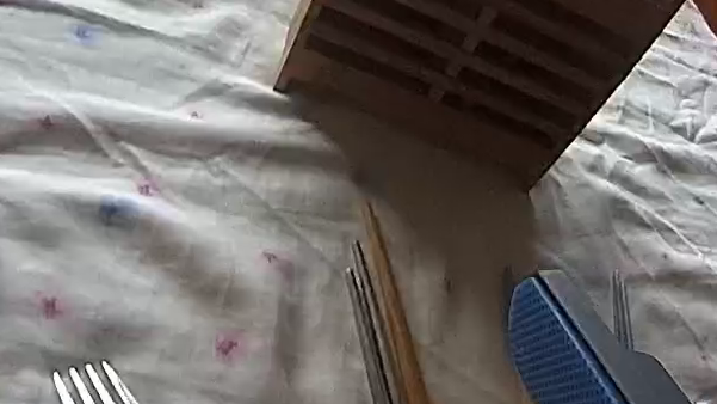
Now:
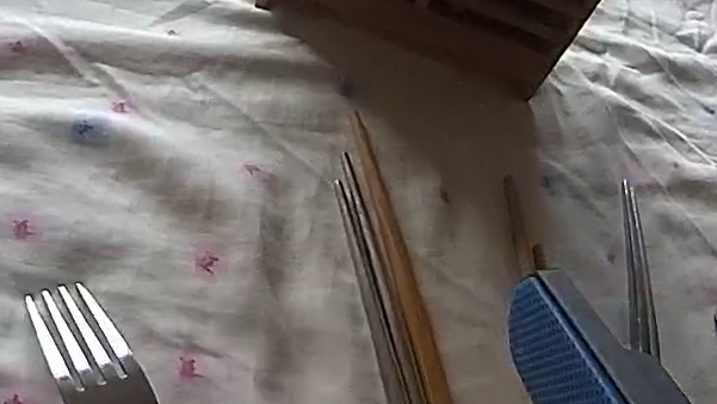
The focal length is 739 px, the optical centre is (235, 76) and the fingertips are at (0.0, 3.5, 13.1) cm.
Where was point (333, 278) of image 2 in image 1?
[343, 364]
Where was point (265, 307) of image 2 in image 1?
[280, 392]
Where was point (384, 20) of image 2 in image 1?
[397, 111]
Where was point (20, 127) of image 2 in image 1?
[49, 205]
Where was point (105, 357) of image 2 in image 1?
out of view
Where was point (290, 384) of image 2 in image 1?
out of view
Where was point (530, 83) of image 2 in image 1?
[532, 174]
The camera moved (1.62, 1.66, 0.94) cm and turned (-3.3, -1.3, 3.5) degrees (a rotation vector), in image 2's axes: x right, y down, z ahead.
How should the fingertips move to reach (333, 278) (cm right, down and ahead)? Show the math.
In image 1: (343, 364)
Lens distortion: too large to triangulate
Estimated depth: about 23.6 cm
Right of the camera: about 3.2 cm
Down from the camera: about 6.7 cm
Offset = (right, down, depth) - fingertips = (3.2, 6.7, 23.6) - (0.0, 3.5, 13.1) = (3.2, 3.2, 10.5) cm
Between the fingers? no
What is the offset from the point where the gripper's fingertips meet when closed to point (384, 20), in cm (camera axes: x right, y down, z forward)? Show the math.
In image 1: (397, 111)
Lens distortion: small
With the camera's turn undone = (397, 111) rotated by (3.3, 1.3, -3.5) degrees = (415, 58)
Shift in y = 58 - 20 = 38 px
Pixels from centre = 58 - 76 = -18 px
Depth = (focal length * move down - pixels from centre * move ahead) / shift = (739 * 1.66 - (-18) * 0.94) / 38 = (1226.74 - (-16.92)) / 38 = 1243.66 / 38 = 32.7 cm
Right of the camera: about 6.8 cm
Down from the camera: about -2.5 cm
Offset = (right, down, depth) - fingertips = (6.8, -2.5, 32.7) - (0.0, 3.5, 13.1) = (6.8, -6.0, 19.6) cm
Between the fingers? no
